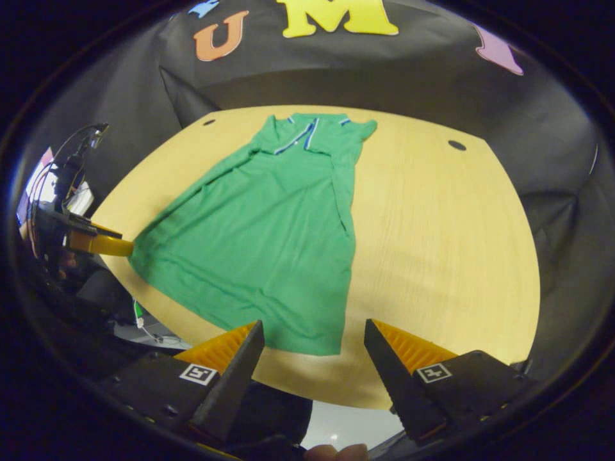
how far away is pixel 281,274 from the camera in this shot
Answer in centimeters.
Approx. 23.4cm
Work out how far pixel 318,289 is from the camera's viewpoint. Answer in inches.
Approx. 8.6in
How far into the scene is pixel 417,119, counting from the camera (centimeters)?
Approx. 49.3cm
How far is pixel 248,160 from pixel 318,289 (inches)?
Approx. 13.0in
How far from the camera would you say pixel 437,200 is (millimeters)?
Approx. 282mm
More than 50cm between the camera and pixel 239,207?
No
